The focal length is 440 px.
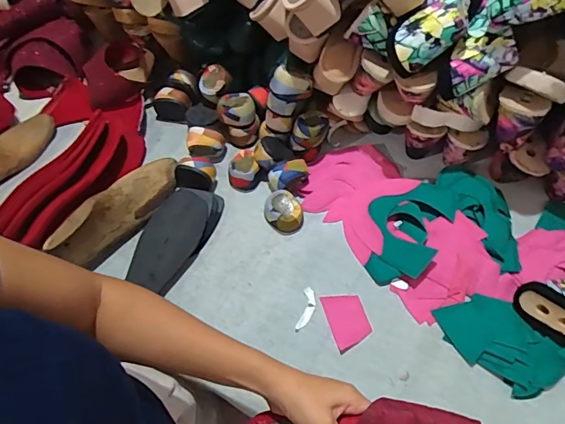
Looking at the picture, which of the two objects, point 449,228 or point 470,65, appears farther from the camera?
point 449,228

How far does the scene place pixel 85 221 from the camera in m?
0.619

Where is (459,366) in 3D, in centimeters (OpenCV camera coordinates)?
(23.2, 20.4, 58.1)

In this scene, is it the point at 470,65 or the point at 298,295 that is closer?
the point at 470,65

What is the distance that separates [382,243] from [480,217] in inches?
5.91

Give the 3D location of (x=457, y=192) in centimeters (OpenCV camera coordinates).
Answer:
(26.7, -2.9, 67.3)

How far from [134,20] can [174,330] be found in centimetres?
60.0

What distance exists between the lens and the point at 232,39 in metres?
0.732

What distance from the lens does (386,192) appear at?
69.5 centimetres

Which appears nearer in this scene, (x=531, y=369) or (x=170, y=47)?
(x=531, y=369)

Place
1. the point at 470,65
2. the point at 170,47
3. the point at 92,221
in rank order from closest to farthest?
the point at 470,65 → the point at 92,221 → the point at 170,47

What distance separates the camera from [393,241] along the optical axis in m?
0.655

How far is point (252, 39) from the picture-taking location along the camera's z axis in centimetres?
73.0

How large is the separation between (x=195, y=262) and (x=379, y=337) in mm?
289

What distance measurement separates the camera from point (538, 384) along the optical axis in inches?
22.17

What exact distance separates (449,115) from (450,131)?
0.126 ft

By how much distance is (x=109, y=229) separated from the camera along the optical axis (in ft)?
2.117

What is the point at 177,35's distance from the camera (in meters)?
0.776

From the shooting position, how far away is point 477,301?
613 mm

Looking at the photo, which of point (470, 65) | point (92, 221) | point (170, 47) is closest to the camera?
point (470, 65)

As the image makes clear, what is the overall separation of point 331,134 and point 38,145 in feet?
1.641

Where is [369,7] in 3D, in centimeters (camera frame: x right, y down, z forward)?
(11.2, -26.1, 56.4)

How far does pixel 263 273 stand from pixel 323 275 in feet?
0.293
